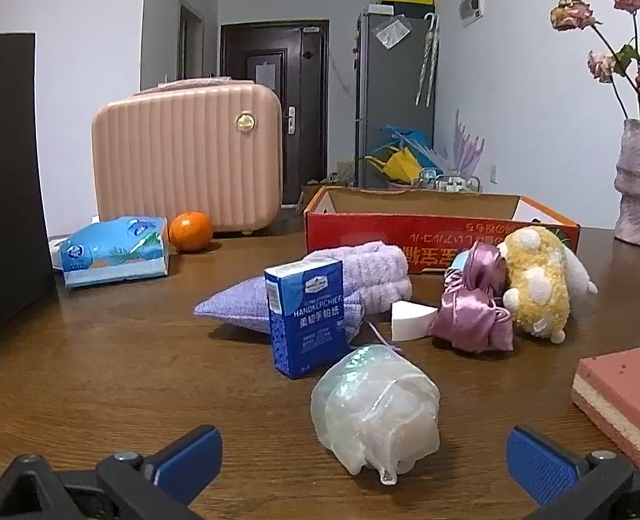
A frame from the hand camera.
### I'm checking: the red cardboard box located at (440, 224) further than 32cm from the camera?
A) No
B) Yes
B

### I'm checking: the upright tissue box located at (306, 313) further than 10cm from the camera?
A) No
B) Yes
B

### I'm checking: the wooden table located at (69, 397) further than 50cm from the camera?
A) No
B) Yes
A

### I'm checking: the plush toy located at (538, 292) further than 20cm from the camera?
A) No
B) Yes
B

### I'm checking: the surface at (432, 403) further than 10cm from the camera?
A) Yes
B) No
A

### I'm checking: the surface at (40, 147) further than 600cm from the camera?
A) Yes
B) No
B

